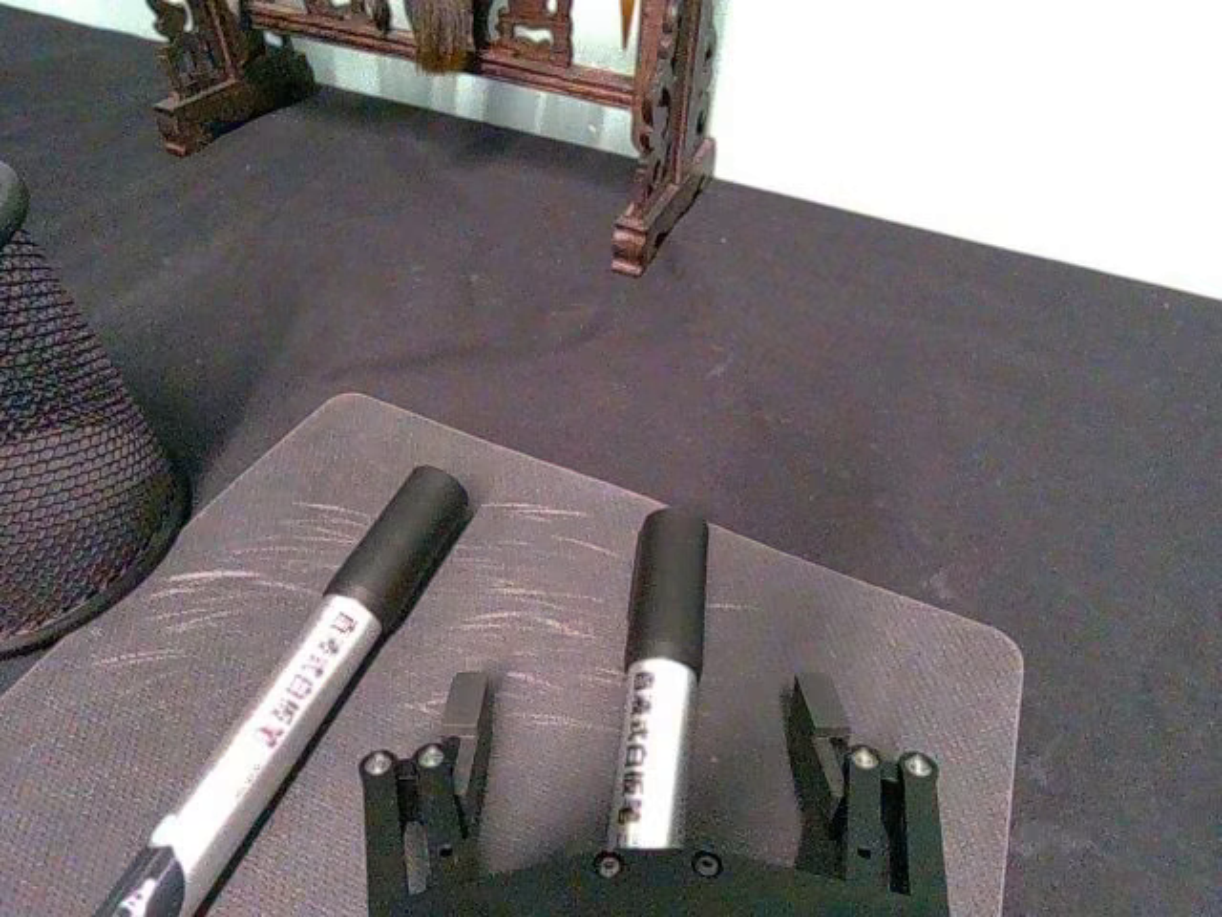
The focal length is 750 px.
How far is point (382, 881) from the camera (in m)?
0.117
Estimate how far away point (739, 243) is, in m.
0.339
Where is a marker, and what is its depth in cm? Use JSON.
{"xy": [167, 879], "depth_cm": 14.3}
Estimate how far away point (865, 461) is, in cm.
24.7
